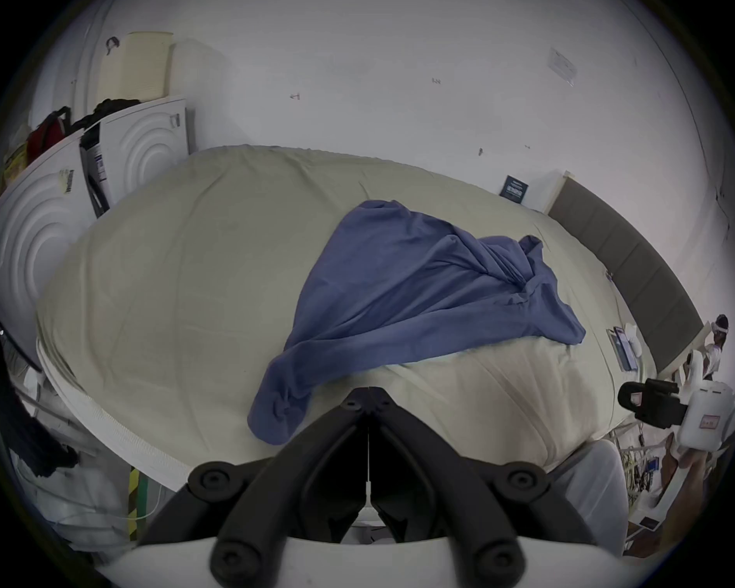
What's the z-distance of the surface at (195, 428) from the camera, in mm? 143 mm
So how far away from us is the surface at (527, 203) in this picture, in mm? 1091 mm
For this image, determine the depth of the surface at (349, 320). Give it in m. 0.258 m
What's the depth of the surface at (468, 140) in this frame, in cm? 88.6 cm
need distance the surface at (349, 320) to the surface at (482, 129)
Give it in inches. 48.1 in
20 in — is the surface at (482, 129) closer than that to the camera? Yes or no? no
